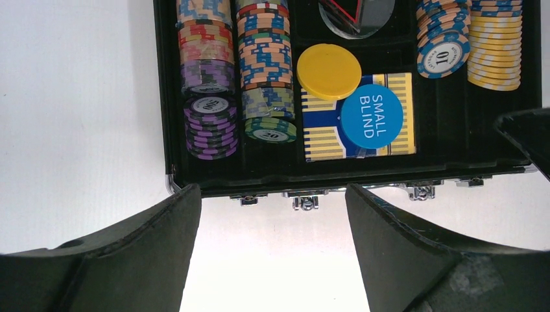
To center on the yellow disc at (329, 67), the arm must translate right.
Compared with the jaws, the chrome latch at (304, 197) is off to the right.
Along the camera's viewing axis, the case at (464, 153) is 23 cm out.
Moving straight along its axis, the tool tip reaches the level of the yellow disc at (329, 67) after 11 cm.
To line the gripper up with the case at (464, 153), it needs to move 16 cm right.
